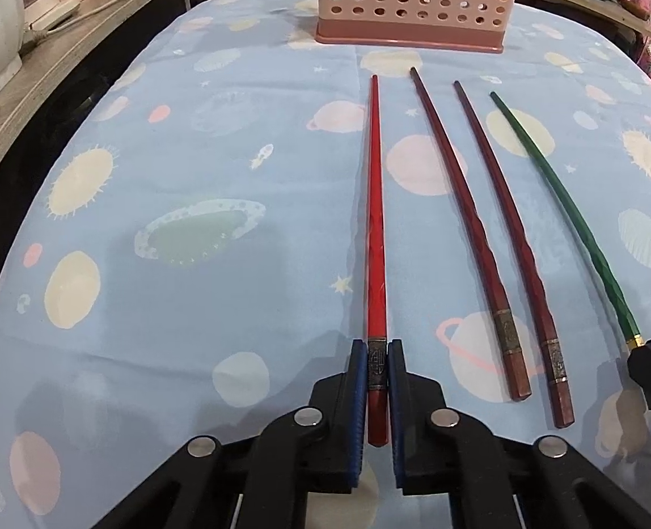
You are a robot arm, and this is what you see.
Prompt: is the surface at x=630, y=97 closer than 12 cm to the camera
Yes or no?
Response: no

Prompt: Along the viewing direction, how far away is the surface at x=584, y=211 (cm)?
Response: 16.6 cm

Prompt: Give the depth of the surface at x=223, y=344 relative to the camera. Report lengths in cm.
Response: 14.4 cm

Prompt: Work out how far the surface at x=256, y=108 is from the camera's viewpoint. Report lengths in cm.
Response: 22.3 cm

Prompt: checking depth order, the surface at x=505, y=372 or the surface at x=102, y=109 nearer the camera?
Response: the surface at x=505, y=372

Prompt: Need depth of the surface at x=562, y=375 from the camera. Report lengths in cm.
Response: 12.0 cm

